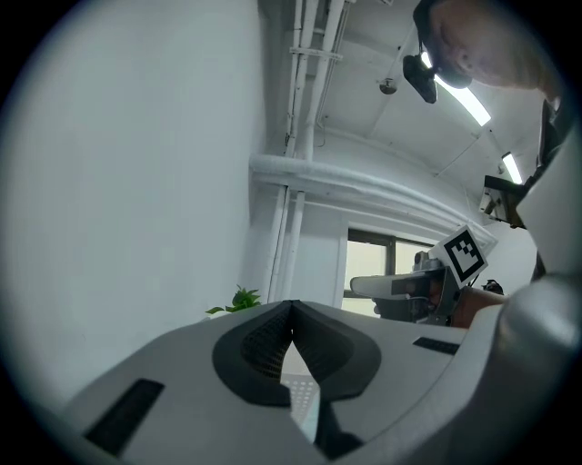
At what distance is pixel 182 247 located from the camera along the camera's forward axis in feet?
1.646

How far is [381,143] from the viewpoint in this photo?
1.851m

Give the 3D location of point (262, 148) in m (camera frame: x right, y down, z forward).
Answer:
(-0.329, -0.965, 1.395)

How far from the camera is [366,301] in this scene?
5.593ft

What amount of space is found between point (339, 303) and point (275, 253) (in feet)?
3.095

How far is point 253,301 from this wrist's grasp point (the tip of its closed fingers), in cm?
67.7

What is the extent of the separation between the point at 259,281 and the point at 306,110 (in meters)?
2.129

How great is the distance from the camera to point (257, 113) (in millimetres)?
1005

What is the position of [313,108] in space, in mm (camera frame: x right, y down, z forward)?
(234, -1336, 1156)

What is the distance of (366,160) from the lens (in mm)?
1742

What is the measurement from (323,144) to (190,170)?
5.821ft

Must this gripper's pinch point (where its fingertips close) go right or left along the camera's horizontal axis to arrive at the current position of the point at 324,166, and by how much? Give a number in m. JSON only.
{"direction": "right", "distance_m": 0.279}

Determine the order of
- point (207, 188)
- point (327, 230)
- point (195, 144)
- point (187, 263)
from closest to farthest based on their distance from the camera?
point (195, 144) < point (187, 263) < point (207, 188) < point (327, 230)

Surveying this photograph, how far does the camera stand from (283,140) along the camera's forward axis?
68.35 inches

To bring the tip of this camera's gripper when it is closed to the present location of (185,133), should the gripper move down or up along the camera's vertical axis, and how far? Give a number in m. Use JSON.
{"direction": "up", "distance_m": 0.435}

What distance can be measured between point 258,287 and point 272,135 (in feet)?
6.482

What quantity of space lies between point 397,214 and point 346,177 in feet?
4.143

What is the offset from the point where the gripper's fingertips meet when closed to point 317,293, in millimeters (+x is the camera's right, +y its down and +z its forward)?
(285, 620, 1323)

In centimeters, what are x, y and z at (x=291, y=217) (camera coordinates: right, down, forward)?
(0.1, -17.7, 152.5)

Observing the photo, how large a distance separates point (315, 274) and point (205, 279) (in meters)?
1.108

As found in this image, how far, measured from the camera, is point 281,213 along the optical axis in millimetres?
1371

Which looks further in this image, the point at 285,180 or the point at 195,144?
the point at 285,180

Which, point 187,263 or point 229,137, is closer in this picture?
point 187,263

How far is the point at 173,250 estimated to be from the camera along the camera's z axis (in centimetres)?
44.7

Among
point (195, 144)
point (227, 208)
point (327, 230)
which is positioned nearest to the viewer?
point (195, 144)

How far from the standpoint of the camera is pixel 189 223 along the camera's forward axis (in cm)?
53.2
